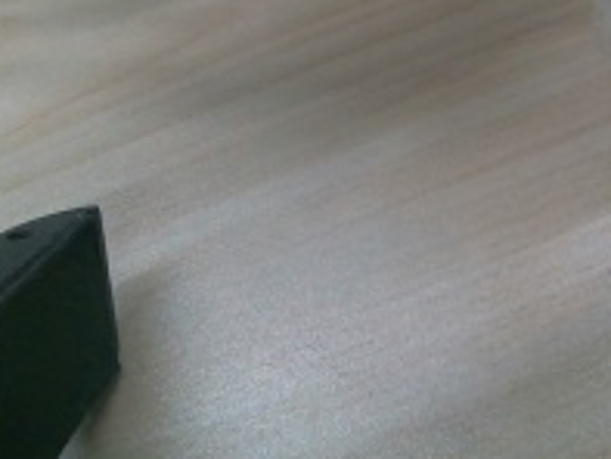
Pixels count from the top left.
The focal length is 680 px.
Pixel (x=466, y=57) further away than pixel (x=463, y=454)? Write 1 for yes and 0 for no. 1
I'd like the distance from the camera to pixel (x=215, y=131). Measure in mm. 131 millimeters
what depth is pixel (x=243, y=203) at
Measure in mm. 125 millimeters
What depth does the camera see pixel (x=280, y=35) at (mm)? 140 millimeters
